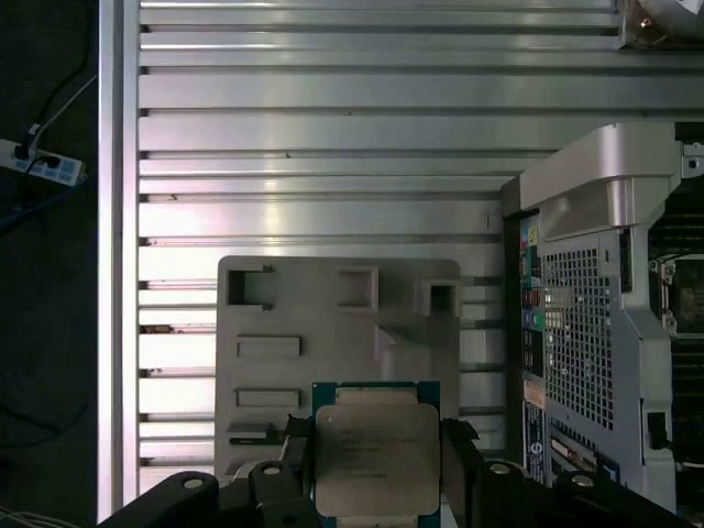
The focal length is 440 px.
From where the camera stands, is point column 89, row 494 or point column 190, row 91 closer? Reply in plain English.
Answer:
That's point column 190, row 91.
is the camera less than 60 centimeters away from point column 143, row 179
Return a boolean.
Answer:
true
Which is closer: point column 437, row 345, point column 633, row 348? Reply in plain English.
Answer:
That's point column 633, row 348.
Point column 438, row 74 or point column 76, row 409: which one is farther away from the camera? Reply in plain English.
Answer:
Point column 76, row 409 is more distant.
